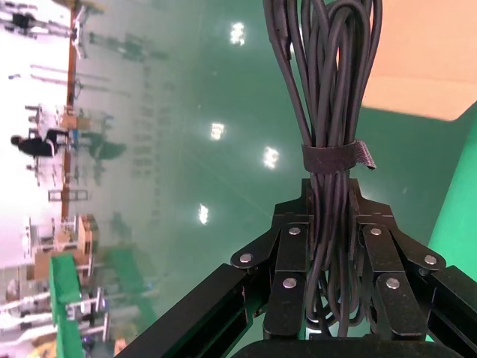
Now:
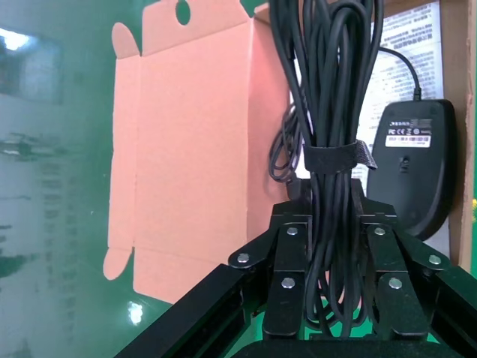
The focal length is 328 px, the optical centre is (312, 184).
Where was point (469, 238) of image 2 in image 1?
out of view
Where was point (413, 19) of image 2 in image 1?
out of view
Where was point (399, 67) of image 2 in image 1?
out of view
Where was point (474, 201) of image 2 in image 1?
out of view
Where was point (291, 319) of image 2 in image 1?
on the gripper
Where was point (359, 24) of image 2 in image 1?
moved
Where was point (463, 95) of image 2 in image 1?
out of view
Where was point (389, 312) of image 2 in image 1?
on the gripper
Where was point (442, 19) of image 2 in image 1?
out of view
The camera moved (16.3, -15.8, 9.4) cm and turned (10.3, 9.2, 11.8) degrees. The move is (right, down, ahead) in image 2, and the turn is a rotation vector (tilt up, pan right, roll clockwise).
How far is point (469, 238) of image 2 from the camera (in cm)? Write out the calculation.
In image 1: out of view, so can't triangulate
Depth by eye: about 20.9 cm
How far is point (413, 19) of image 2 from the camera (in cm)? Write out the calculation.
In image 1: out of view, so can't triangulate
Depth by eye: about 23.2 cm
